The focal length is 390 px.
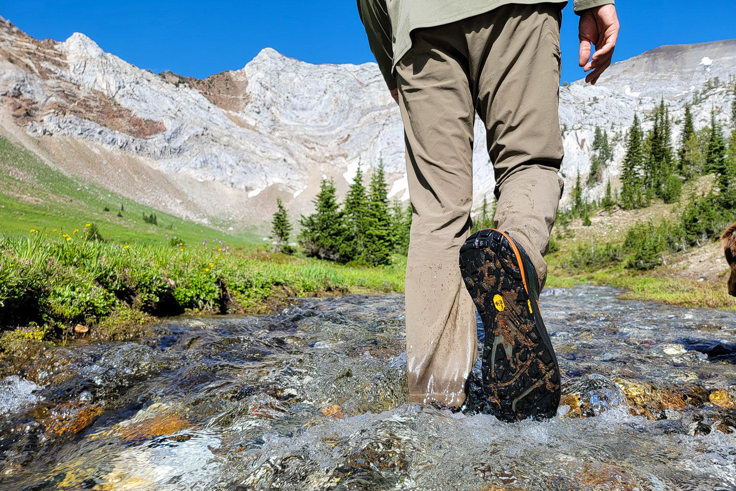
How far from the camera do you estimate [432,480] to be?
3.32ft

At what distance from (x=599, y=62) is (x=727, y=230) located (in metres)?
2.52

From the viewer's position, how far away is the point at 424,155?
1906mm

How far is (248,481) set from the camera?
110 cm

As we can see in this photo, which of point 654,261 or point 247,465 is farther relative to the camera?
point 654,261

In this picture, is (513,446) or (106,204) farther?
(106,204)

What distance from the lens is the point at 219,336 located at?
3570 millimetres

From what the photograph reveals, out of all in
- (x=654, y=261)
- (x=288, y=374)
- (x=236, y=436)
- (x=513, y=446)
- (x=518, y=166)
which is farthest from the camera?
(x=654, y=261)

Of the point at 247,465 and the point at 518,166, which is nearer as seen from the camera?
the point at 247,465

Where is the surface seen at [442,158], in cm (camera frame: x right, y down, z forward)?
(36, -42, 187)

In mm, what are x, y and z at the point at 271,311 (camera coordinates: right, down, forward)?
(-1510, 1021, 6000)

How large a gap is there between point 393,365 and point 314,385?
1.76ft

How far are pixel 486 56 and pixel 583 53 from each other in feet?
2.68

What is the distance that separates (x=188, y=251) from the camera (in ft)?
20.4

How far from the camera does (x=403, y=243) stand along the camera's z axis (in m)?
40.1

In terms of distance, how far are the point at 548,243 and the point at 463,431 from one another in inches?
30.2

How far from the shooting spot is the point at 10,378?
2.07 meters

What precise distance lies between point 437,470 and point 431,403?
0.54m

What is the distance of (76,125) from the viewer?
65812mm

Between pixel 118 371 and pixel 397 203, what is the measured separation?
1976 inches

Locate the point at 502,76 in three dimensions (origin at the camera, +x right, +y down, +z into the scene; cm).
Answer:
(61, -76, 174)

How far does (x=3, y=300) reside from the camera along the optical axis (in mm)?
2709

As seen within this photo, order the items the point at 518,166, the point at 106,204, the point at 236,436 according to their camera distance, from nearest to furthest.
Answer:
1. the point at 236,436
2. the point at 518,166
3. the point at 106,204
